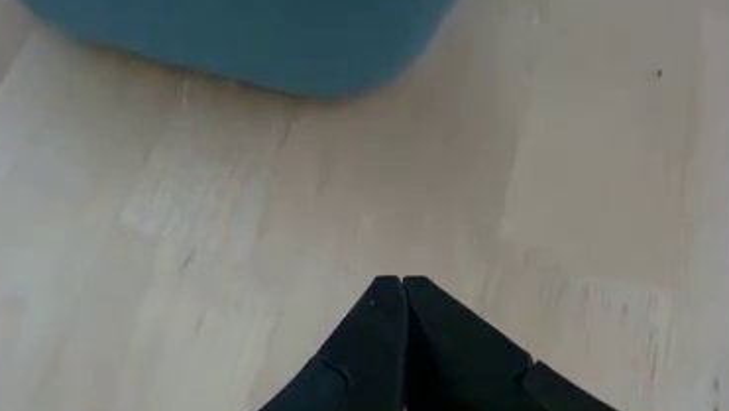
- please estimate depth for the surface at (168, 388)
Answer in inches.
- 5.7 inches
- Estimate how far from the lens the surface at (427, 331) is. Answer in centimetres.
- 8.4 centimetres
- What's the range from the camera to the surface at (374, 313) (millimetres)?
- 89 millimetres
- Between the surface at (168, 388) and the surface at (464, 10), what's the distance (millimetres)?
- 135 millimetres
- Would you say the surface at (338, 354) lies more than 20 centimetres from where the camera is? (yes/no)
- no
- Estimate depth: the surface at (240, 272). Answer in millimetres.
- 157 millimetres
